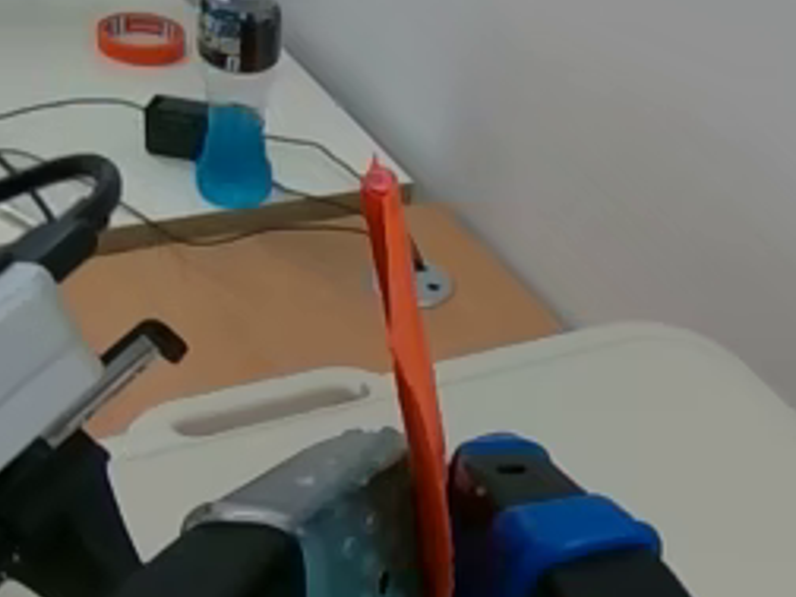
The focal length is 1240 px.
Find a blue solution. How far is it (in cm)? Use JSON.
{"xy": [232, 175], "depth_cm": 112.1}
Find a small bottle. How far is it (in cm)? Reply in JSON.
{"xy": [238, 11], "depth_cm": 100.4}
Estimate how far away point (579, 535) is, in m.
0.103
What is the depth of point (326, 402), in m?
0.635
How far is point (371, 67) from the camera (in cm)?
125.0
